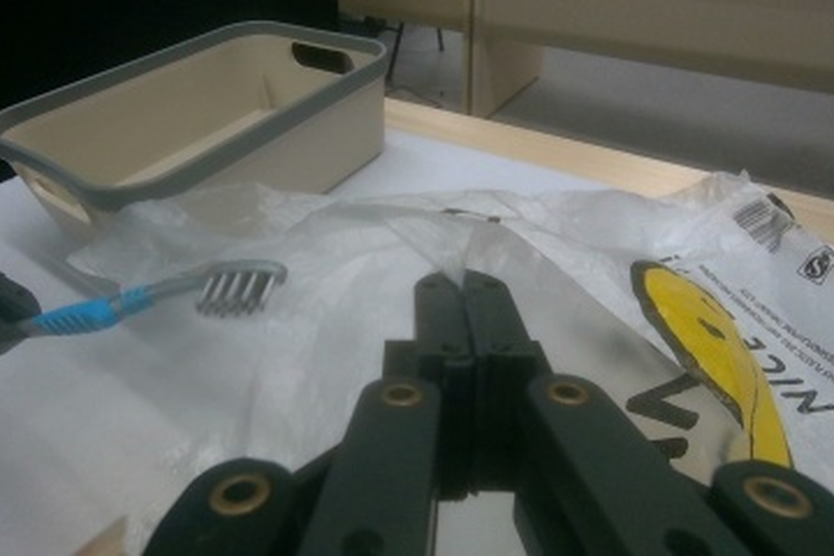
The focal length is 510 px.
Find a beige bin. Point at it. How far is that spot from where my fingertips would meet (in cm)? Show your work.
Where the fingertips would meet: pixel (451, 307), depth: about 11.2 cm
Beige bin: pixel (251, 105), depth: about 54.0 cm
Forward = object depth - fingertip depth = 54.0 - 11.2 = 42.8 cm
Right of the fingertips: about -18.1 cm
Down from the fingertips: about -19.2 cm
Total distance = sqrt(forward^2 + right^2 + down^2) = sqrt(42.8^2 + (-18.1)^2 + (-19.2)^2) = 50.3 cm
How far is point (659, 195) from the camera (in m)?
0.425
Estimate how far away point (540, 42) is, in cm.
160.2
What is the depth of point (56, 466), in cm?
25.7
